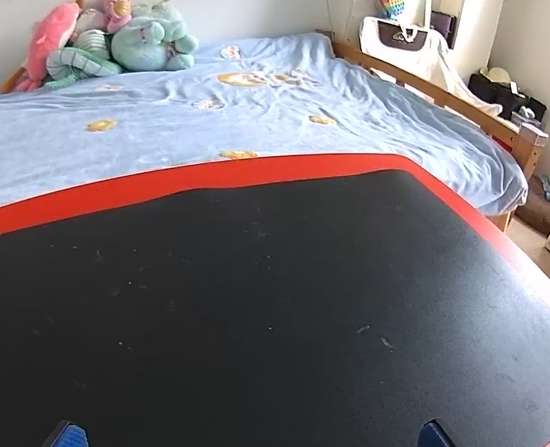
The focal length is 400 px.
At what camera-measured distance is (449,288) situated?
1.339 feet

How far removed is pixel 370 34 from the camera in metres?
1.539

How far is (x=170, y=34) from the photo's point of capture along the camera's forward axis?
1184 millimetres

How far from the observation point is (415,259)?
44.1 centimetres

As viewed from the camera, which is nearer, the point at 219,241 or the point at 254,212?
the point at 219,241

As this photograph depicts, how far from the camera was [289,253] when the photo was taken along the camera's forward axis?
422mm

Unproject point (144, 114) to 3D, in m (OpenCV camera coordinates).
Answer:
(-0.304, -0.275, 0.914)

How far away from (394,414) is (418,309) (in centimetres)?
12.8

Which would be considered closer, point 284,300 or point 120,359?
point 120,359

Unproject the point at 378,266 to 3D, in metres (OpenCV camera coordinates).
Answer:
(0.112, 0.043, 0.423)

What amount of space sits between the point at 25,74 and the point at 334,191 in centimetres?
123.7

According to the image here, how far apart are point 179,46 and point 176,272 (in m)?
1.112

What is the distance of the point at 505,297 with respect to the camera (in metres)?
0.409

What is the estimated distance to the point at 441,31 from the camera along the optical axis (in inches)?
69.09

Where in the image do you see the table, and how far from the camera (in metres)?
(249, 345), 0.317 metres

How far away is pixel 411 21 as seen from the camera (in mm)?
1634

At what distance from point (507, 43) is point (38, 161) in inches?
90.31

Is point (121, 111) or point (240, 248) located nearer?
point (240, 248)
